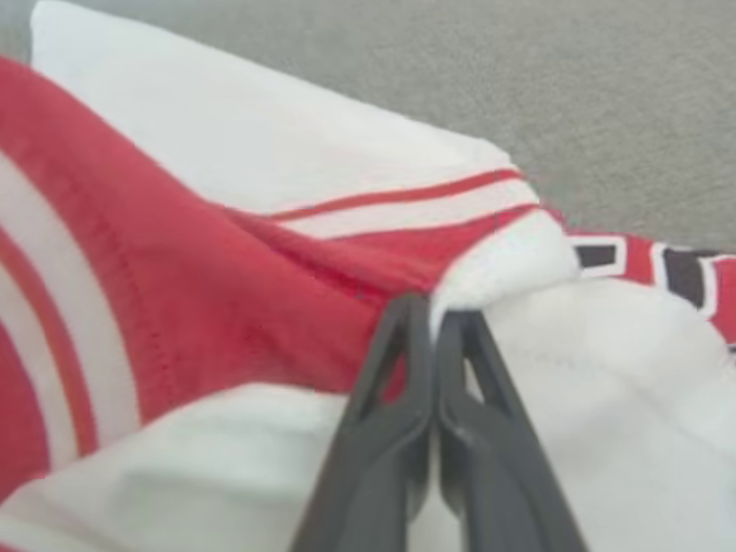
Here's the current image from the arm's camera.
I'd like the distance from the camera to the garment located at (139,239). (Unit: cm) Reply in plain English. Measured from the camera, the garment located at (139,239) is 14.5 centimetres away.
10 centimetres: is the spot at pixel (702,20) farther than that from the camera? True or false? True.
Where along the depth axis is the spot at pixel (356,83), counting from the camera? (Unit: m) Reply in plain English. The depth of the spot at pixel (356,83) is 0.222 metres.
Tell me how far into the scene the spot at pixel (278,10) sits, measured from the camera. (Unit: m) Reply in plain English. From the lens, the spot at pixel (278,10) is about 0.251 metres away.
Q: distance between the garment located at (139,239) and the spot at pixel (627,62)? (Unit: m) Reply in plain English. From the garment located at (139,239) to the spot at pixel (627,62) it is 0.197 metres.
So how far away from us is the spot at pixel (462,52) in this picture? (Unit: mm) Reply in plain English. Seen from the camera, the spot at pixel (462,52) lies at a depth of 243 millimetres.
